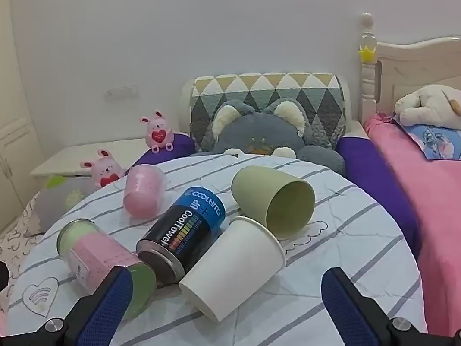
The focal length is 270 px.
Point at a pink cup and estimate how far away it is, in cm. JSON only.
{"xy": [145, 185], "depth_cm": 37.8}
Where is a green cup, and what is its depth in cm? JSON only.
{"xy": [272, 197], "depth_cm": 28.6}
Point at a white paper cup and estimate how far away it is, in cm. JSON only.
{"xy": [246, 255], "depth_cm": 23.5}
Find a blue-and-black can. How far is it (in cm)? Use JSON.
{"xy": [181, 236], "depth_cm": 27.0}
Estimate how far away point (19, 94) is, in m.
1.422
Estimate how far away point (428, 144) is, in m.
0.734
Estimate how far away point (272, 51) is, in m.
1.046
